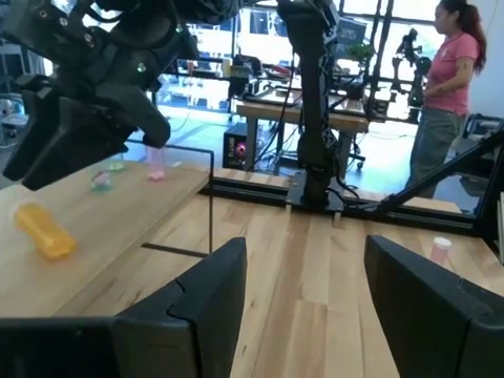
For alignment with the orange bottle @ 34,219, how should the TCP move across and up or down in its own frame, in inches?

8.8 inches to the left; 2.7 inches down.

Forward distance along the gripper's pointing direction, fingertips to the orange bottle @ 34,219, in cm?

17.5 centimetres.

